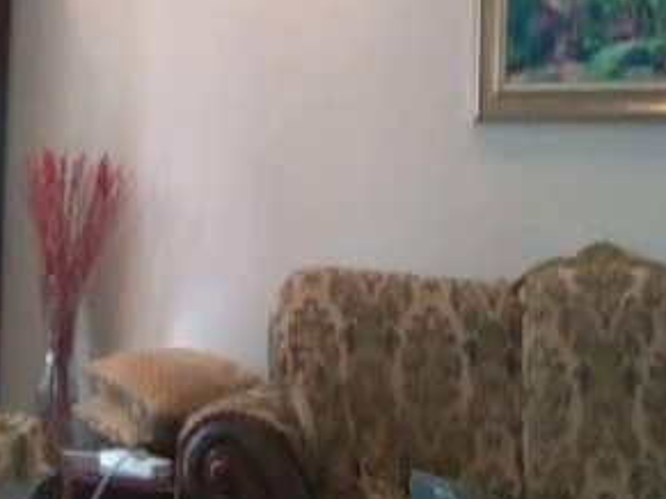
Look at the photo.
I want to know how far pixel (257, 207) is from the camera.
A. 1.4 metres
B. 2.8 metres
B. 2.8 metres
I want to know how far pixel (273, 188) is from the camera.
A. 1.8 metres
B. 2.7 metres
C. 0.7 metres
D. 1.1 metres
B. 2.7 metres
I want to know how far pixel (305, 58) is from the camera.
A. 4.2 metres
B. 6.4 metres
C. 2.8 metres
C. 2.8 metres
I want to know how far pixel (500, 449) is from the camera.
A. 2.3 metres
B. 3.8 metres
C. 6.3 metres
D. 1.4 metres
A. 2.3 metres
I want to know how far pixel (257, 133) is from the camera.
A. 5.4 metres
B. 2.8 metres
B. 2.8 metres
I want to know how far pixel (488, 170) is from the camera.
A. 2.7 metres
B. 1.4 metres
A. 2.7 metres
